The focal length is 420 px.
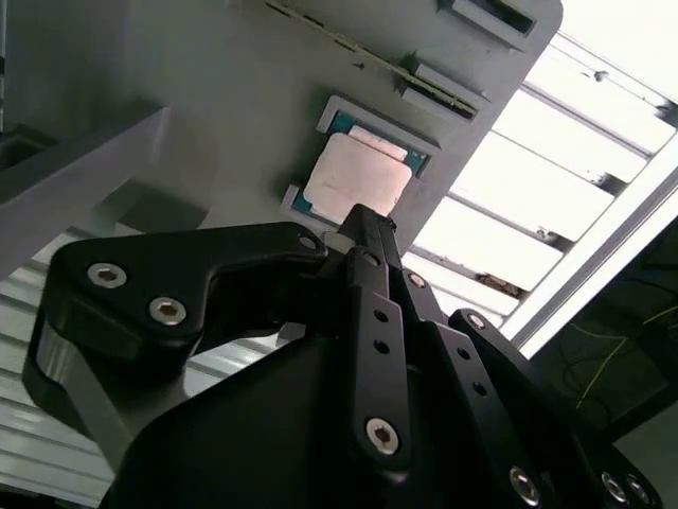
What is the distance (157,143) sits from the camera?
0.21 m

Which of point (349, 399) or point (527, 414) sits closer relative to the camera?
point (349, 399)

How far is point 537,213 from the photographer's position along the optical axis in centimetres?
23.0

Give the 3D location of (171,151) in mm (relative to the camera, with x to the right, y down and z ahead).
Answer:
(-85, -51, 213)

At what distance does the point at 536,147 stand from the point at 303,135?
11.8cm

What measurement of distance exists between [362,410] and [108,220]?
22.2cm

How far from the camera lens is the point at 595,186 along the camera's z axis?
22.1 centimetres

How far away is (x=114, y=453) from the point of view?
0.07m

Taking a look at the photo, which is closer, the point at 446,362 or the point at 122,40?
the point at 446,362

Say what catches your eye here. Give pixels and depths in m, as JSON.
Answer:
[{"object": "cpu", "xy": [355, 178], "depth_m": 0.201}]

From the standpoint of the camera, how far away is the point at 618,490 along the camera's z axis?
0.08m

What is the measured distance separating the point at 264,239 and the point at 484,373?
0.06m

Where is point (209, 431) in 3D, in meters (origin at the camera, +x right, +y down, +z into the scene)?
(-0.019, 0.026, 0.061)

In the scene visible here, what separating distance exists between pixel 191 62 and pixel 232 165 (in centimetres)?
5.1

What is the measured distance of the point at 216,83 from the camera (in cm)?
19.5

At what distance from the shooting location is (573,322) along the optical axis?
1.29 m

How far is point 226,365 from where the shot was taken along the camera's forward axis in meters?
0.31

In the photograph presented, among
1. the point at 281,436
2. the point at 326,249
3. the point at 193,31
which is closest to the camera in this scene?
the point at 281,436
